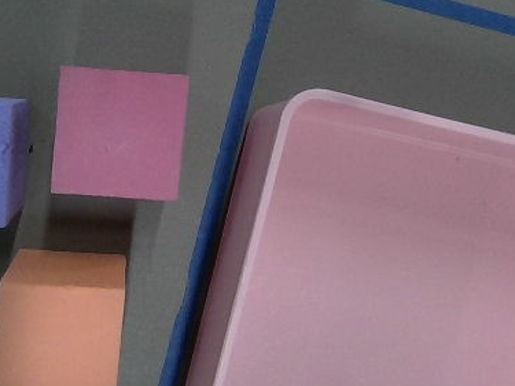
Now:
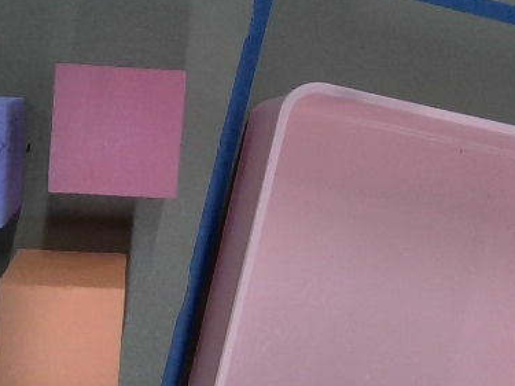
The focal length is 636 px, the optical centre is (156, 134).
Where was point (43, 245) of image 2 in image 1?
[44, 245]
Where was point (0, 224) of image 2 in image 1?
[3, 224]
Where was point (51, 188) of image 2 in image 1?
[53, 189]
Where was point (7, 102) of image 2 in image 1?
[12, 103]
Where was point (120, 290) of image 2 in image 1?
[120, 291]
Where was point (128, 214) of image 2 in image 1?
[129, 216]
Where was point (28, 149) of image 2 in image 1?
[30, 150]
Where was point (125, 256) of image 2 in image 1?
[125, 257]
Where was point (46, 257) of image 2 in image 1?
[46, 257]
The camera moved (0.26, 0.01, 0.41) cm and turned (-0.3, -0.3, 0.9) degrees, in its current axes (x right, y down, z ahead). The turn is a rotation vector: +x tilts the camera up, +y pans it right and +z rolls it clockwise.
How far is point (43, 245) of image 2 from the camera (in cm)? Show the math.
Match in image 1: (44, 245)
Lens distortion: small
Corrected for the turn = (44, 245) rotated by (0.3, 0.3, -0.9) degrees = (49, 243)
Parallax in x = 49 - 43 = 6 px, too small to triangulate
Estimated depth ≈ 35.2 cm
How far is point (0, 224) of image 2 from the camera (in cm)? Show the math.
Match in image 1: (3, 224)
Lens distortion: small
Corrected for the turn = (3, 224) rotated by (0.3, 0.3, -0.9) degrees = (8, 223)
Parallax in x = 8 - 0 = 8 px, too small to triangulate
Estimated depth ≈ 29.0 cm
